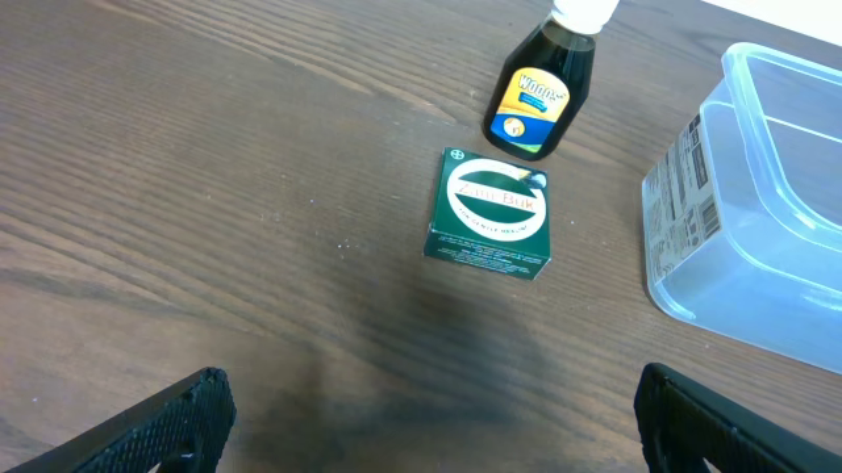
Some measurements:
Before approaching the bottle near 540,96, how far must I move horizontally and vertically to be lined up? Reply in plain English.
Aligning the claw with the bottle near 540,96 in the end effector's frame takes 2.7 inches right and 1.4 inches up.
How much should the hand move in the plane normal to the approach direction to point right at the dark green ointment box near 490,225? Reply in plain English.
To center the dark green ointment box near 490,225 on the tool axis, the gripper moves 1.4 inches right and 0.8 inches down.
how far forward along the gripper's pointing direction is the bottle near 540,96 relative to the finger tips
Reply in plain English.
Counting only the direction the gripper points, the bottle near 540,96 is ahead of the jaw tips by 7.6 inches.
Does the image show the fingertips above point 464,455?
Yes.
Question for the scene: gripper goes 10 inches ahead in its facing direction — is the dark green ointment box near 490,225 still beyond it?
no
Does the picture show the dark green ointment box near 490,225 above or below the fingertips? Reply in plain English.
In the picture, the dark green ointment box near 490,225 is above the fingertips.
